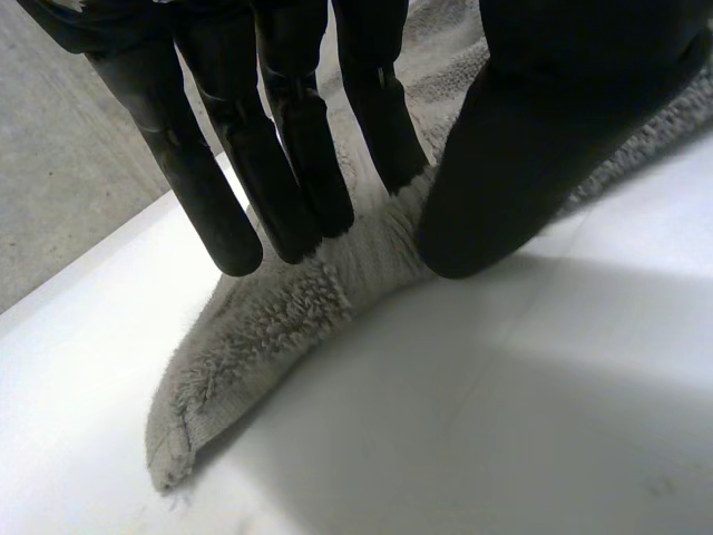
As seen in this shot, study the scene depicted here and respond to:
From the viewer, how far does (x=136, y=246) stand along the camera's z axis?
1.362 ft

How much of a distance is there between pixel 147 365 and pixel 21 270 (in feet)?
1.128

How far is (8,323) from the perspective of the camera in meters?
0.409

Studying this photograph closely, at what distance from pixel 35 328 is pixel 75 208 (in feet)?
0.615

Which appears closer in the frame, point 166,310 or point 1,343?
point 166,310

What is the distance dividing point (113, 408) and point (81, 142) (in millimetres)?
395

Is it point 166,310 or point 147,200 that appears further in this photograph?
point 147,200

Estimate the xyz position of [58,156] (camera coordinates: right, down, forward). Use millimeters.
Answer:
(-334, -128, 483)

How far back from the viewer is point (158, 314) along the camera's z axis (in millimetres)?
282

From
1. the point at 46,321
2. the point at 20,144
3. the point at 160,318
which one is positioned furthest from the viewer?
the point at 20,144

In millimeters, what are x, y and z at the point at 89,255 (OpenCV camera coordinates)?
(-297, -17, 481)

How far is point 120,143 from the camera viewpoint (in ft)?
1.706

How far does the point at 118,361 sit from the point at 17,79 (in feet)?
1.269

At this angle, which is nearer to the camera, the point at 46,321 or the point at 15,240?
the point at 46,321

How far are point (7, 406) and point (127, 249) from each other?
18.8 centimetres

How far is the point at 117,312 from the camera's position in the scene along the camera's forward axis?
31.1 centimetres

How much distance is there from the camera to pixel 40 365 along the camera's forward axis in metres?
0.298

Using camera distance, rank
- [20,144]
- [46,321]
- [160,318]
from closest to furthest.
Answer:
[160,318]
[46,321]
[20,144]

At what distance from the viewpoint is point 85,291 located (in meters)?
0.382

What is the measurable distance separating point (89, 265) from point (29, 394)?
0.669ft

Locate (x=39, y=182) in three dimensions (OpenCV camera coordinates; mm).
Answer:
(-349, -98, 475)

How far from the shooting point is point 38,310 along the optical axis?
0.401 m

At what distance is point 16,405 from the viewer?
266 millimetres
